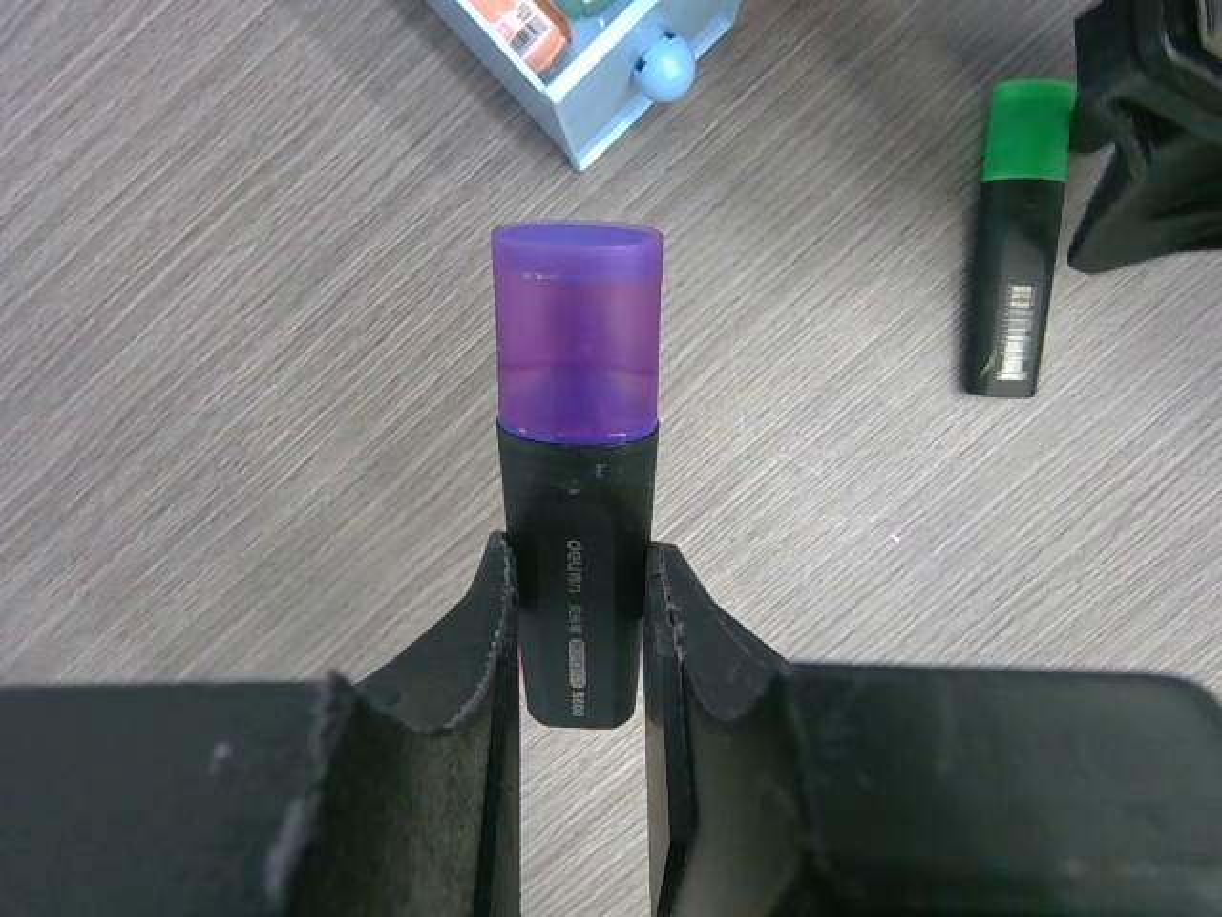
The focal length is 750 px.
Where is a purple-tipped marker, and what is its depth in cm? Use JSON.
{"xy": [579, 285], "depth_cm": 10.8}
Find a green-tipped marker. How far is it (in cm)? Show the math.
Pixel: (1033, 109)
Endpoints: (997, 395), (1036, 81)
Size in pixels = sqrt((1036 - 997)^2 + (395 - 81)^2) = 316 px
Actual size ≈ 10.4 cm
Distance from the camera = focal length * actual size / size in pixels = 750 * 10.4 / 316 = 24.7 cm
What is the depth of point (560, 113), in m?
0.201
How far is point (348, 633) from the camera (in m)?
0.281
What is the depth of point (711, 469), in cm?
27.5
